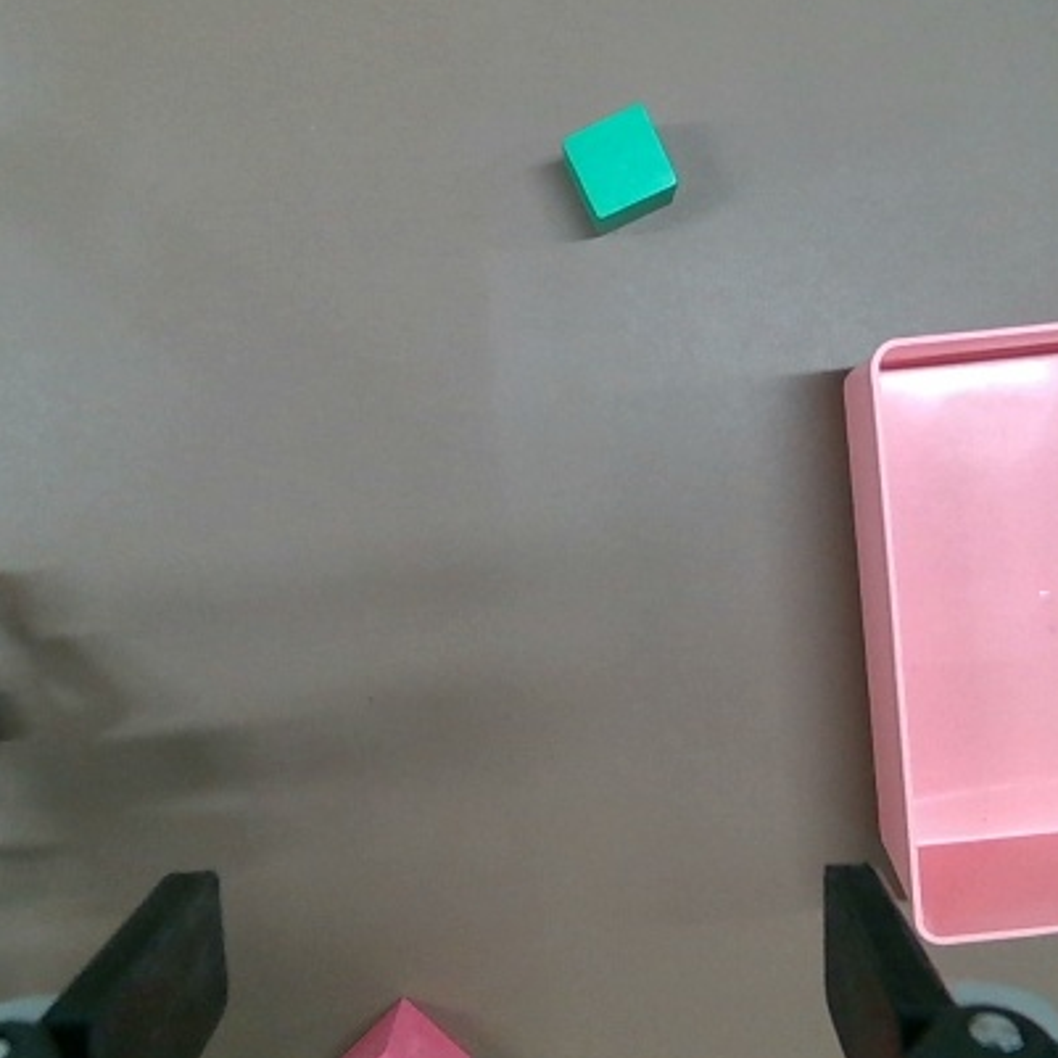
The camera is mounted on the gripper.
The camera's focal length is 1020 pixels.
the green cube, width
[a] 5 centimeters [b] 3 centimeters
a

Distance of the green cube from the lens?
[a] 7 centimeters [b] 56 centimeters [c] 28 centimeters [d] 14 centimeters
b

